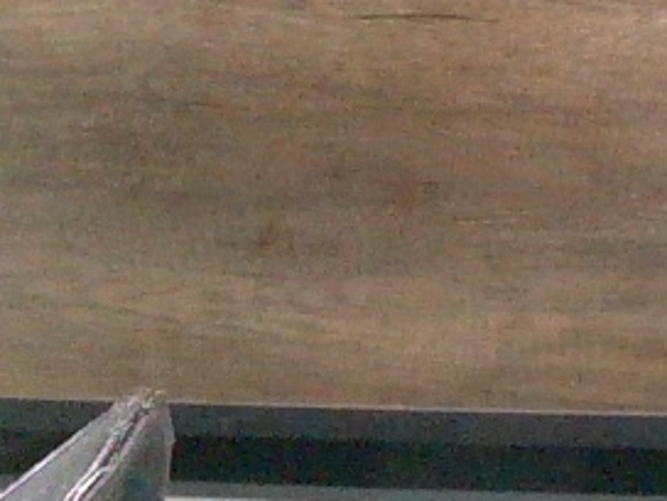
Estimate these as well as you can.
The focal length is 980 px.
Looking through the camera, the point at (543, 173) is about 53.3 cm away.
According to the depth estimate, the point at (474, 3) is 48.4 cm from the camera.
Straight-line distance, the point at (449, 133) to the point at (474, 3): 7.6 cm.
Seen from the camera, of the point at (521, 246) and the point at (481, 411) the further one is the point at (481, 411).
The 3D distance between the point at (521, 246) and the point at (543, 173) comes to 5.2 cm.
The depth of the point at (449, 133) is 52.8 cm.
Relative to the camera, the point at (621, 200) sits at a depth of 53.5 cm.
